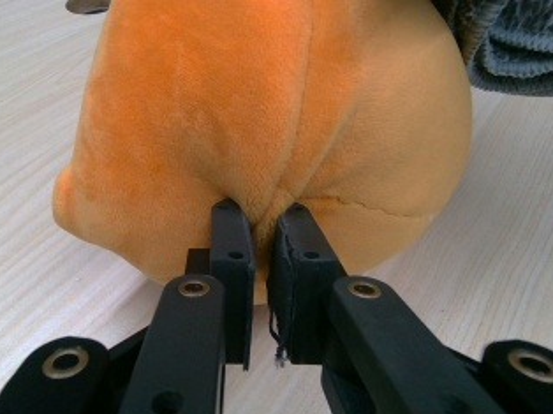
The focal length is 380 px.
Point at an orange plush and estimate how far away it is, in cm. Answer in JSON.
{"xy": [265, 115], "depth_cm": 9.0}
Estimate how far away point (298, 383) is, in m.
0.145
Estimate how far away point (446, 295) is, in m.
0.166
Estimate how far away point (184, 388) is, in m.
0.050
